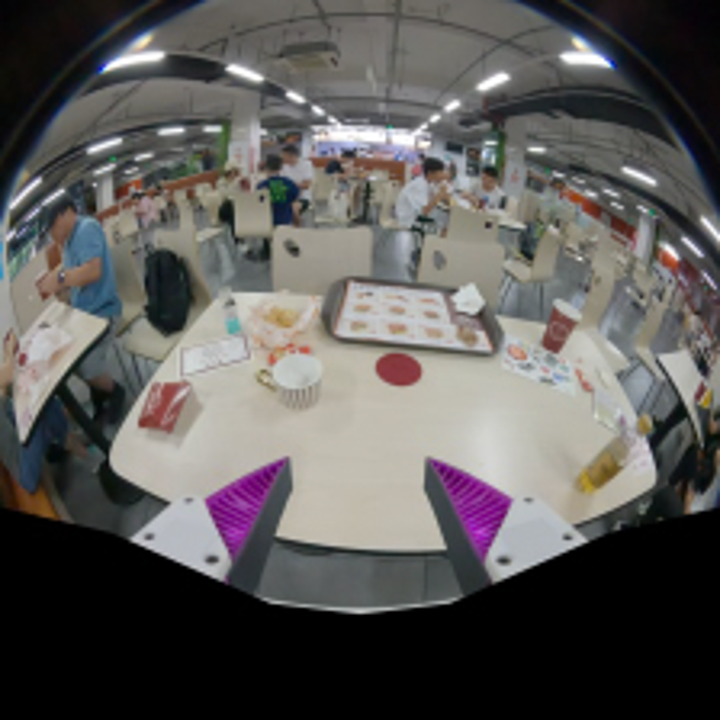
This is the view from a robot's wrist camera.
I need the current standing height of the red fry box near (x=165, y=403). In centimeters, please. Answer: Roughly 4 cm
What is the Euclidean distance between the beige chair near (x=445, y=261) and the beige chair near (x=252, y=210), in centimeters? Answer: Roughly 177 cm
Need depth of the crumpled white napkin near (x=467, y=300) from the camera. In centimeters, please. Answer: Roughly 72 cm
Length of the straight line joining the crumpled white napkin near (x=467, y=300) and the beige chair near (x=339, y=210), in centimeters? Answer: Roughly 228 cm
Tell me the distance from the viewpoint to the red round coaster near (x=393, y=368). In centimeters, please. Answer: Roughly 54 cm
